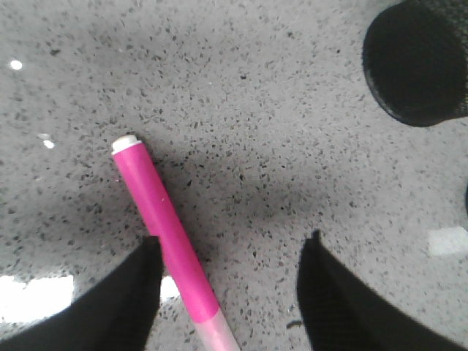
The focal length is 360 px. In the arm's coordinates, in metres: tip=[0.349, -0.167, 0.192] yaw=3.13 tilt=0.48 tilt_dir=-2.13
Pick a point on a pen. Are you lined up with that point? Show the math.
Pen: pixel (164, 230)
Spot straight below the gripper: (190, 227)
Error right in the image ≈ -0.015 m
Error up in the image ≈ 0.001 m
Image right, in the arm's axes = (cos(yaw), sin(yaw)) = (cos(3.13), sin(3.13)) = (-1.000, 0.012)
Image up, in the arm's axes = (-sin(yaw), cos(yaw)) = (-0.012, -1.000)
Move = error right × image right + error up × image up = -0.015 × (-1.000, 0.012) + 0.001 × (-0.012, -1.000) = (0.015, -0.001) m
Goal = tip + move = (0.349, -0.167) + (0.015, -0.001) = (0.364, -0.168) m
Distance to move = √(0.015² + (-0.001)²) = 0.015 m
Lined up (within 0.02 m)? 0.015 < 0.02, so yes
